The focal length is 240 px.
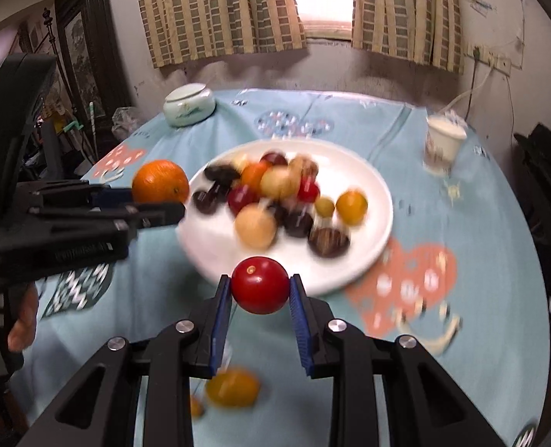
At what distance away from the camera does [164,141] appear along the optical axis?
1.556 ft

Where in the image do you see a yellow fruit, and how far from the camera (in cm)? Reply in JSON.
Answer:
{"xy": [231, 387], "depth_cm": 14.0}

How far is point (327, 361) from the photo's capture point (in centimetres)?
6.1

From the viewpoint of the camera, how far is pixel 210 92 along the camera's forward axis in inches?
20.55

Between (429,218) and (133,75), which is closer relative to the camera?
(429,218)

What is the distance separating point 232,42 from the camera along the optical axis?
80.3 centimetres

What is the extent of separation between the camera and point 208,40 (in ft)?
2.87

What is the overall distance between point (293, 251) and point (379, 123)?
1.203 feet

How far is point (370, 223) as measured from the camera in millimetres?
253

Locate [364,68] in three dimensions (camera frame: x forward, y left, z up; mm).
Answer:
(822, -398, 674)

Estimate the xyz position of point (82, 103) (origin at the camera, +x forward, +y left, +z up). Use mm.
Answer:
(1178, 1460, 926)

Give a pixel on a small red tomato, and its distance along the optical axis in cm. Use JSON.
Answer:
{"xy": [261, 285], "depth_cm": 11.0}

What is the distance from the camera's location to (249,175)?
283 mm

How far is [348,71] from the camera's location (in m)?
0.86

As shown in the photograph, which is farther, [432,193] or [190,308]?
[432,193]

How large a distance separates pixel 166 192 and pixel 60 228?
3.42 inches

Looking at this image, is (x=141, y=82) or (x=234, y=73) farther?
(x=141, y=82)

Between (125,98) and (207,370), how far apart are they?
1.81 m

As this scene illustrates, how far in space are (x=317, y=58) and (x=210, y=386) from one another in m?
1.14
